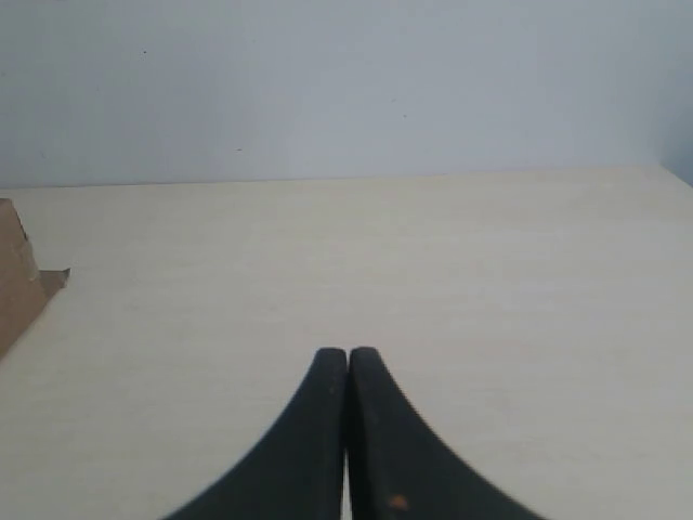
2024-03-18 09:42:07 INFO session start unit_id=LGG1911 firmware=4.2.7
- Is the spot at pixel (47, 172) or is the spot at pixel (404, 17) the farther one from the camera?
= spot at pixel (47, 172)
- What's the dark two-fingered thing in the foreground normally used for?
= It's normally used for grasping and holding objects.
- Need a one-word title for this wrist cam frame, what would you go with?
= Tabletop
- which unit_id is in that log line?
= The unit_id in the log line is LGG1911.
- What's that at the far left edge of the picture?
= It's a brown, cardboard-like box that's partly cut off by the frame.
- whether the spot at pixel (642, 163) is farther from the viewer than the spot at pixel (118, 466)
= Yes
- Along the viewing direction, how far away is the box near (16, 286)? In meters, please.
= 0.421
